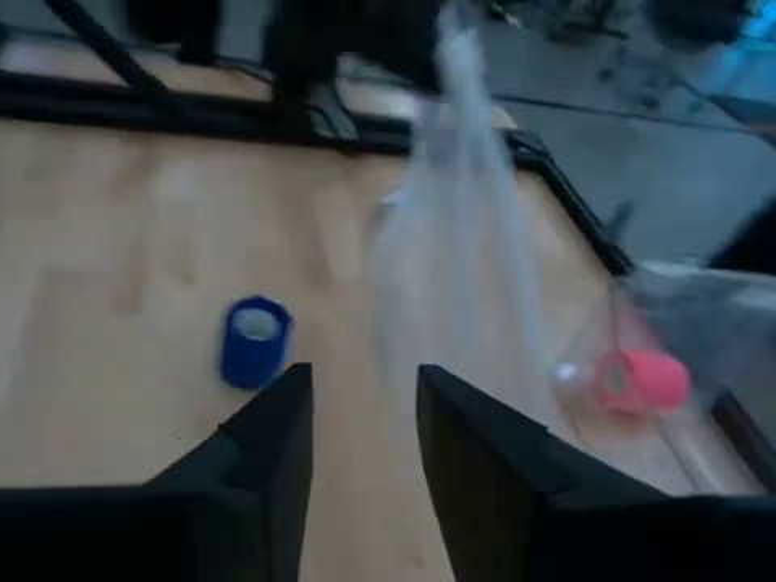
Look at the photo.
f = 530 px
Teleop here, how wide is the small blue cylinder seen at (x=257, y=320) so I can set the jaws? Around 4.6 centimetres
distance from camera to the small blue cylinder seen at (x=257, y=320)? Around 39.6 centimetres
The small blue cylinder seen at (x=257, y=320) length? Around 7.0 centimetres
